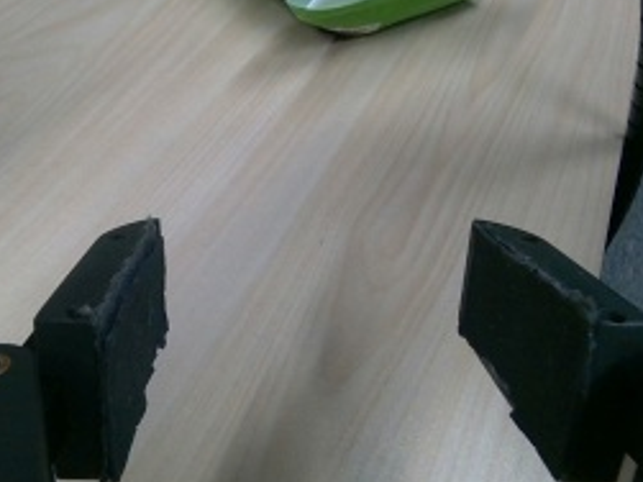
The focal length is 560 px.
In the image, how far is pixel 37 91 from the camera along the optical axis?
21.8 cm

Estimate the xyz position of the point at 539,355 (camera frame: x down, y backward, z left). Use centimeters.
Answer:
(1.6, -8.4, -3.1)

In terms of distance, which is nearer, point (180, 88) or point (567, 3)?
point (180, 88)

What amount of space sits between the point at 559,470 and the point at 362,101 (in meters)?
0.190

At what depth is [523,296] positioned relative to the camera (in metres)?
0.088

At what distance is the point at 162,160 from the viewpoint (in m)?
0.207

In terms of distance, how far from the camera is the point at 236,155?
0.215 m

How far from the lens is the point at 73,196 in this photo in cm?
19.1

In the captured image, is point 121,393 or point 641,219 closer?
point 121,393

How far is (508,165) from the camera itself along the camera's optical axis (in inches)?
9.25

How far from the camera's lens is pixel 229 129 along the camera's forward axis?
22.2 centimetres

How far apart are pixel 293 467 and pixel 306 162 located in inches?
4.47

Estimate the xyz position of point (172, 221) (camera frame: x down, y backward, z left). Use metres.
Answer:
(-0.007, -0.192, 0.053)

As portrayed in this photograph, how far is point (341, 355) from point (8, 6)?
22.5 cm

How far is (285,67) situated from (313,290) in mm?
116

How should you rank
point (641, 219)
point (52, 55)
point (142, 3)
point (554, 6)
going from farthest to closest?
point (641, 219), point (554, 6), point (142, 3), point (52, 55)

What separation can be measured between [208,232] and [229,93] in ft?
0.241

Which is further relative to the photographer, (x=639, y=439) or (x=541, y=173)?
(x=541, y=173)

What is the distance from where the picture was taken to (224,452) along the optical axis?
151 mm

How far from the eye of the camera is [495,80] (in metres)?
0.267

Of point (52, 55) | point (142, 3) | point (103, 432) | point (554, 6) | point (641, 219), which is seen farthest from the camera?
point (641, 219)

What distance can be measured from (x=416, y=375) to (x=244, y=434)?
5.5cm

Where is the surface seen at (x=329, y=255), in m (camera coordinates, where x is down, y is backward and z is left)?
(0.005, -0.195, -0.002)
